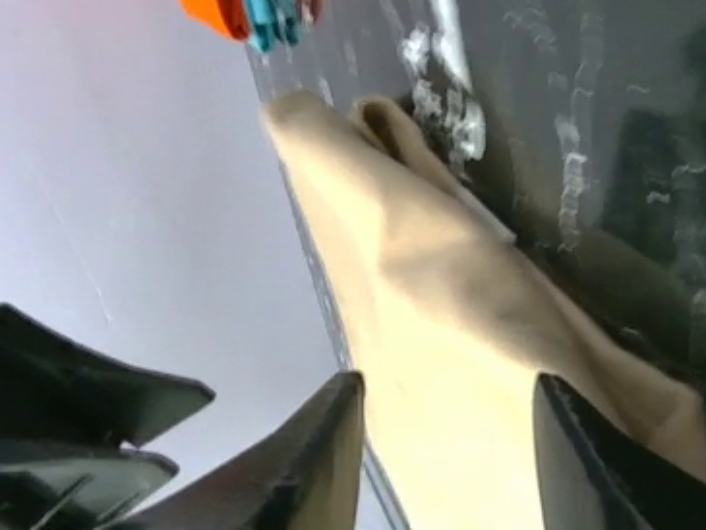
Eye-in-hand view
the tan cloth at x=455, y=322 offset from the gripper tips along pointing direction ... 34 millimetres.
